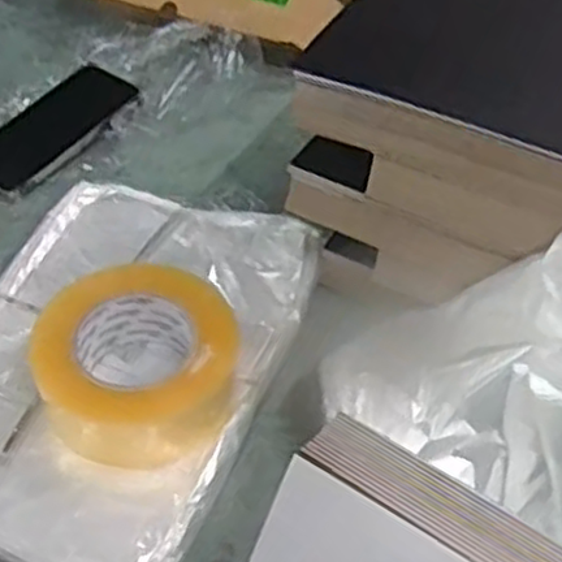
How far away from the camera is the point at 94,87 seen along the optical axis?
824 mm

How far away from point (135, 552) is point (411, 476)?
0.217 meters

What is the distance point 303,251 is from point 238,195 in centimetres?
8.5

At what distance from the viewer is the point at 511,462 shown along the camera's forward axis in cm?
48.9

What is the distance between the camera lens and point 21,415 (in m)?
0.545

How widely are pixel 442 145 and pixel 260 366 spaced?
0.187 m

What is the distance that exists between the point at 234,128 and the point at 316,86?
29.5cm

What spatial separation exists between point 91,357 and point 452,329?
0.808ft

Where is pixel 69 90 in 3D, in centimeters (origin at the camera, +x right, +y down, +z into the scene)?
(-20.6, -18.3, 82.1)

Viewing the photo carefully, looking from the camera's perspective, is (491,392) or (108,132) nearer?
(491,392)

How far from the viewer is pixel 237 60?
0.817m

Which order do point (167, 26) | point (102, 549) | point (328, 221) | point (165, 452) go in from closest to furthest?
point (102, 549) → point (165, 452) → point (328, 221) → point (167, 26)

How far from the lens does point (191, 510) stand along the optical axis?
0.501m

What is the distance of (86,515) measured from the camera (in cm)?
49.5

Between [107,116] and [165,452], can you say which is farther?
[107,116]

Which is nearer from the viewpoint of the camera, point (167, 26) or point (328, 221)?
point (328, 221)

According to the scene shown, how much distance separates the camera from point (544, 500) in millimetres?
481

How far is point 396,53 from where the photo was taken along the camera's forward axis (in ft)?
2.473

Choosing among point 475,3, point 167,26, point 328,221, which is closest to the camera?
point 328,221

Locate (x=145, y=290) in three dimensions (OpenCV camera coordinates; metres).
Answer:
(-0.093, 0.007, 0.565)

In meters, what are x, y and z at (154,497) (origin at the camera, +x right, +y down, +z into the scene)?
(-0.079, 0.136, 0.508)

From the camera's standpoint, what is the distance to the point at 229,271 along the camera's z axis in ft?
2.118

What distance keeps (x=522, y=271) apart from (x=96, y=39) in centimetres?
52.1
